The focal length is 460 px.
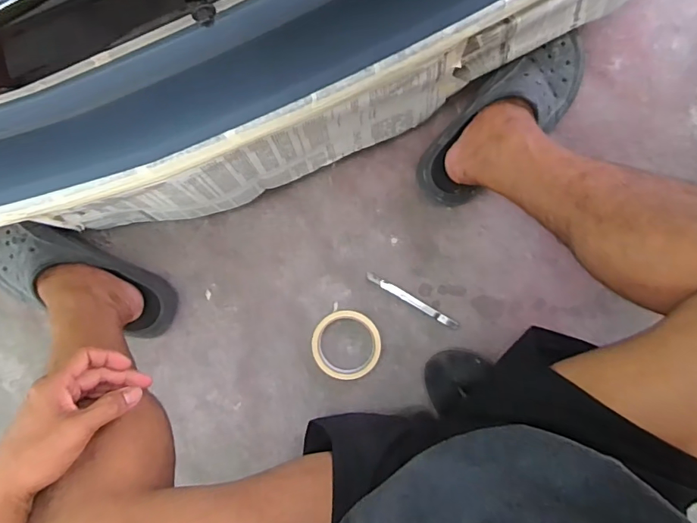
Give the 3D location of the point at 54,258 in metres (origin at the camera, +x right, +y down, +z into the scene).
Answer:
(-0.377, -0.004, 0.587)

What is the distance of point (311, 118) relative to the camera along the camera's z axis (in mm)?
506

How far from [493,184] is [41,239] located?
1.954 feet

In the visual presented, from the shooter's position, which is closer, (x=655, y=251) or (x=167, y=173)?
(x=655, y=251)

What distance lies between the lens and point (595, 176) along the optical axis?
1.625 feet

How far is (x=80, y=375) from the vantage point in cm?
42.4

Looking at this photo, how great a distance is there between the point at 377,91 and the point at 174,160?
0.767ft

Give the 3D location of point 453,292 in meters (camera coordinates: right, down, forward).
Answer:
(0.151, 0.045, 0.676)

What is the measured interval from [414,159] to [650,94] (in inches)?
14.08

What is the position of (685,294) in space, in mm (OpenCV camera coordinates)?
(304, 30, 426)

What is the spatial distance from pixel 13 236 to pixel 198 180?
0.989ft

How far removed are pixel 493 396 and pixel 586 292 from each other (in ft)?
0.69

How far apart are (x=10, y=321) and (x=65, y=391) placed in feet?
1.20

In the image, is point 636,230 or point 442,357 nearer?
point 636,230

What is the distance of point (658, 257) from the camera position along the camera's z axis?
1.421 feet

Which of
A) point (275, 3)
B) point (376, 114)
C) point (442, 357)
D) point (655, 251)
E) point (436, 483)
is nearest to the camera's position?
point (275, 3)

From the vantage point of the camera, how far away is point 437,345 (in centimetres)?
67.2

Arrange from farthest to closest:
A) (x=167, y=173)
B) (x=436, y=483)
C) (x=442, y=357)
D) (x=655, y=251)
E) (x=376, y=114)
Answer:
(x=442, y=357) > (x=376, y=114) > (x=167, y=173) > (x=655, y=251) > (x=436, y=483)

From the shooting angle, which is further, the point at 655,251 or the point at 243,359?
the point at 243,359

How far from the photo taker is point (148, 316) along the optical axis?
651 mm

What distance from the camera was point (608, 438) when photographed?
0.50 metres

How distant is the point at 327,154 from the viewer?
626mm

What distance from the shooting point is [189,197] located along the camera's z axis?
56.1 centimetres
